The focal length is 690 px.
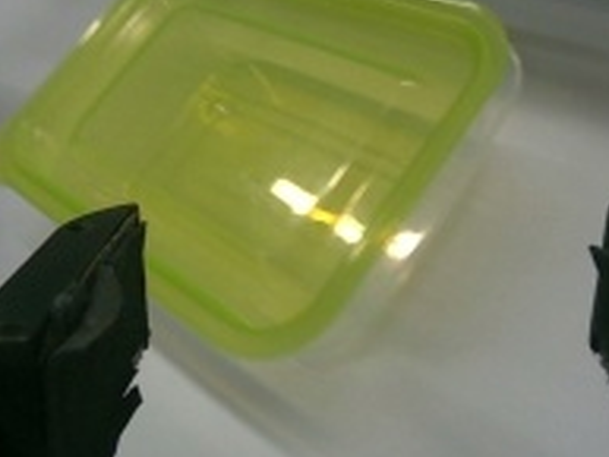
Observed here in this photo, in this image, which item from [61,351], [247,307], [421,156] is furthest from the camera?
[247,307]

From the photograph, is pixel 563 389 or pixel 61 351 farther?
pixel 563 389

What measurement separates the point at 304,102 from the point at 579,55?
0.093 metres

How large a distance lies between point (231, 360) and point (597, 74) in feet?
0.479

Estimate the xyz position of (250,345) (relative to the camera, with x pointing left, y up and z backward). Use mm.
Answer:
(13, -28, -165)

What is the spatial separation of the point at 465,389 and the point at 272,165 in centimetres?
10.1

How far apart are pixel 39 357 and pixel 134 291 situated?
2.7 cm

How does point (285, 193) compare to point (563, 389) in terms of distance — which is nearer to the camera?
point (563, 389)

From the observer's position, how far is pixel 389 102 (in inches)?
9.16

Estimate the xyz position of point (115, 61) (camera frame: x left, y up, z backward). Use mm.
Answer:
(68, 60, -245)

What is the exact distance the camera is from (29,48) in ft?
1.164

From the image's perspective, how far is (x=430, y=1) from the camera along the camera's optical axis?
7.33 inches

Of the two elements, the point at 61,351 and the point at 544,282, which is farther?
the point at 544,282

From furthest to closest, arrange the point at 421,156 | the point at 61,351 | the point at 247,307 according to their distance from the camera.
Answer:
the point at 247,307 → the point at 421,156 → the point at 61,351

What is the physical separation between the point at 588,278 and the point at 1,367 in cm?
15.8

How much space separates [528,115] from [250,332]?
0.114 metres

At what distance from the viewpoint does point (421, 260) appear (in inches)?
8.20

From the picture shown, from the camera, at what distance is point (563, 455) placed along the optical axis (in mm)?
168

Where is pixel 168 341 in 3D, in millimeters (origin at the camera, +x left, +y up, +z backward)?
(45, -38, -233)

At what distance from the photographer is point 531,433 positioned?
0.567 feet

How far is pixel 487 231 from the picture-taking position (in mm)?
203

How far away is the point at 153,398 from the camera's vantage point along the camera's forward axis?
0.736 feet

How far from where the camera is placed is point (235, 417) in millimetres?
209
